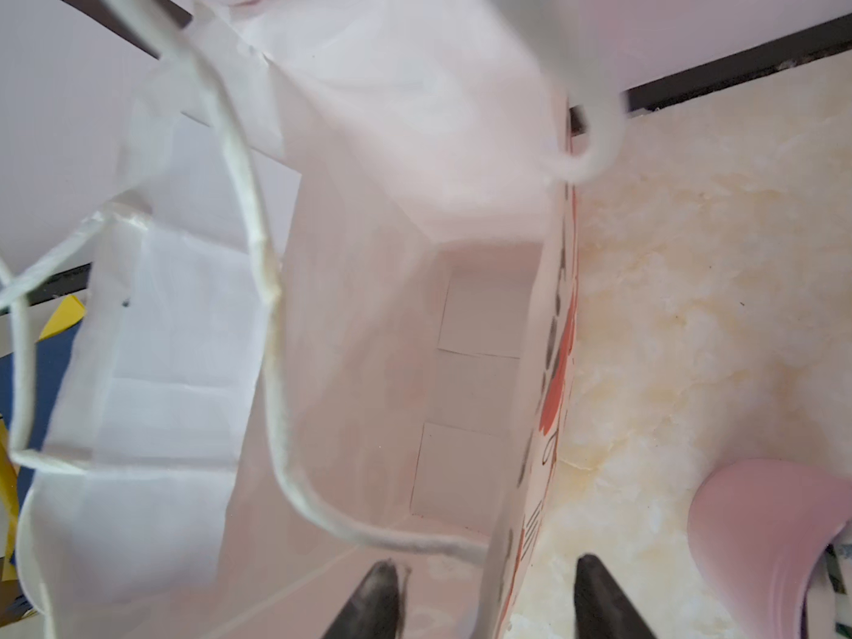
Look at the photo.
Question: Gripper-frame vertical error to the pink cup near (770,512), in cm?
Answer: down 6.9

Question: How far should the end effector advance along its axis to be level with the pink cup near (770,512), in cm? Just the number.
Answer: 8.0

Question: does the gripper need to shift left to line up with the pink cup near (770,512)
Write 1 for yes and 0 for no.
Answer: 0

